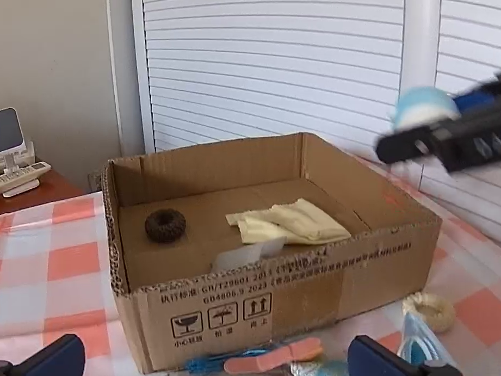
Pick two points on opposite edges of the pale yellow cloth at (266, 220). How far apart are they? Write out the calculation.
True size ≈ 11.3 cm
Edges: (227, 220), (336, 222)
Apparent size = sqrt((336 - 227)^2 + (222 - 220)^2) = 109 px
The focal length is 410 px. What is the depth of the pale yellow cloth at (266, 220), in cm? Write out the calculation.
Distance = focal length * true size / apparent size = 410 * 11.3 / 109 = 42.5 cm
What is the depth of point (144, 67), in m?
0.984
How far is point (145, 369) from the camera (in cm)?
26.8
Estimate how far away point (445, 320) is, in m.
0.286
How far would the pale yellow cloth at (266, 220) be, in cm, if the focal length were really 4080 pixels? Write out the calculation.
Distance = focal length * true size / apparent size = 4080 * 11.3 / 109 = 423.0 cm
